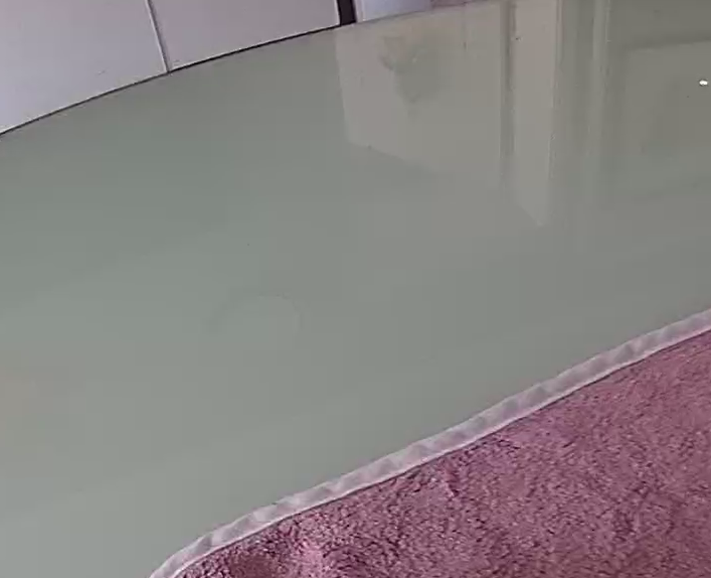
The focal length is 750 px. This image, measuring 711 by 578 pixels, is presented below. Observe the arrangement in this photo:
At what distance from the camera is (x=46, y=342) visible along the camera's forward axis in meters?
0.239

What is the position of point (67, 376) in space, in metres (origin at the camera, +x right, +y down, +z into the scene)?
(-0.090, 0.025, 0.226)

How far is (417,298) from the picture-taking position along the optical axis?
0.786ft

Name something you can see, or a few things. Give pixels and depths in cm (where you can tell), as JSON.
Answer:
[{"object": "pink towel", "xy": [671, 547], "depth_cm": 16.0}, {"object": "glass counter", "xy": [168, 304]}]

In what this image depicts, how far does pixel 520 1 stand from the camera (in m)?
0.444

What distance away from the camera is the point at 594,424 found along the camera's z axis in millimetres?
190

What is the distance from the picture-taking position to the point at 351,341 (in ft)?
0.744

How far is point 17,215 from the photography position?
0.999 ft

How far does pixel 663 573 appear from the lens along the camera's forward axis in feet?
0.510

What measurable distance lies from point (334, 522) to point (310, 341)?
6.9 centimetres

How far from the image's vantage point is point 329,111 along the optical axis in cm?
34.0

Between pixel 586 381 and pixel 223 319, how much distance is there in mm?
113

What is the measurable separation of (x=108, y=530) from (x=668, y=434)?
0.490 feet

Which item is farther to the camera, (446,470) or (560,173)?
(560,173)

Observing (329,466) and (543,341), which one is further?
(543,341)

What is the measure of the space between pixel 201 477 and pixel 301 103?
0.209 meters

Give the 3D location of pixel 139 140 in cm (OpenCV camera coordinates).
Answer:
(-9.6, -7.1, 33.9)

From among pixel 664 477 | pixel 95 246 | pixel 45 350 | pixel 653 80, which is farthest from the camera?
pixel 653 80
